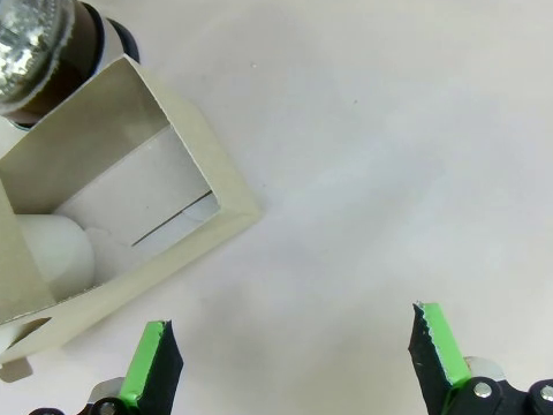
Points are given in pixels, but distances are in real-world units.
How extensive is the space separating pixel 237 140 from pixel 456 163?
5.22 inches

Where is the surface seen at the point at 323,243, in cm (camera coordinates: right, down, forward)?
(2.7, 2.1, 23.9)

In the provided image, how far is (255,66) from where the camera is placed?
256 millimetres

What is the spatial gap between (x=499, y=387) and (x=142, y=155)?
241mm

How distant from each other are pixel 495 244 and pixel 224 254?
0.533 feet

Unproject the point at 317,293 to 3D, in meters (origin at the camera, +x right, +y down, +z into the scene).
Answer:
(0.023, 0.049, 0.237)

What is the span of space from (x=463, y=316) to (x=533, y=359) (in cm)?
5.8

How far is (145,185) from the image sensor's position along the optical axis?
26.1 cm

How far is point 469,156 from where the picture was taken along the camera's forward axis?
0.750 feet

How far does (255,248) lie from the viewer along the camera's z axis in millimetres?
245

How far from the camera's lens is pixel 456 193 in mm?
228

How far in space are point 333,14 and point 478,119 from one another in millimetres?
114

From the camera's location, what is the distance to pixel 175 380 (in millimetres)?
126

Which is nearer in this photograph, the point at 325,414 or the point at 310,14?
the point at 325,414

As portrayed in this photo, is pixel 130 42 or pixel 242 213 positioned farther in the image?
pixel 130 42

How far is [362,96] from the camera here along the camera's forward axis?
0.243 metres

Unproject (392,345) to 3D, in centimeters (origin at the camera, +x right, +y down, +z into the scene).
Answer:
(6.7, 8.0, 22.7)

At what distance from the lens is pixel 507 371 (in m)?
0.212

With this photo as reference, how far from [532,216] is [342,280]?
12.3 centimetres

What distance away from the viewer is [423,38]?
23.9 centimetres
